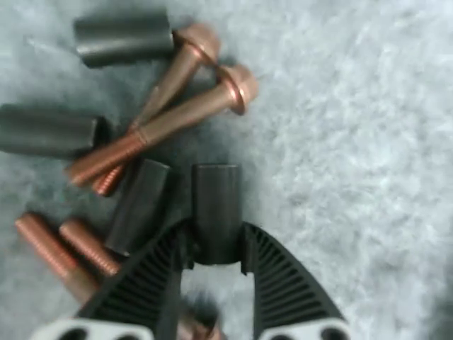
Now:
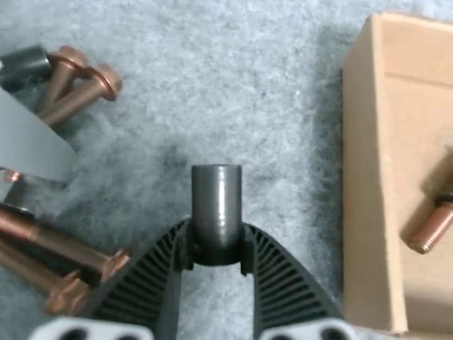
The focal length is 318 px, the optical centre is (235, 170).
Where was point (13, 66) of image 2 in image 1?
[126, 37]
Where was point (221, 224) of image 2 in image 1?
moved
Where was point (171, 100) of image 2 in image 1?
[309, 130]
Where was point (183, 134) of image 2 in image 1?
[311, 182]
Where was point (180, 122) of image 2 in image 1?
[311, 163]
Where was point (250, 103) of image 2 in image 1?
[406, 159]
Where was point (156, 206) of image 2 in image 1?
hidden
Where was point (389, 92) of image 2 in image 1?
out of view
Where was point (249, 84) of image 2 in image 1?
[413, 131]
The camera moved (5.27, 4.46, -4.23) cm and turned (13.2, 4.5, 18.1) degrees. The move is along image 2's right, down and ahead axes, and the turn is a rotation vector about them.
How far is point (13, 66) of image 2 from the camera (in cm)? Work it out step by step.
Match in image 1: (126, 37)
Lens distortion: small
Without the rotation = (126, 37) rotated by (-13.2, -4.5, -18.1) degrees = (80, 155)
Parallax in y = 155 - 66 = 89 px
Pixels from centre = 155 - 170 = -15 px
Depth = (focal length * move down - pixels from centre * move ahead) / parallax = (318 * 4.46 - (-15) * (-4.23)) / 89 = (1418.28 - 63.45) / 89 = 1354.83 / 89 = 15.2 cm
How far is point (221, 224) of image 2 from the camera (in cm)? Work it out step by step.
Match in image 1: it moved, so can't triangulate
Estimated depth: about 11.6 cm
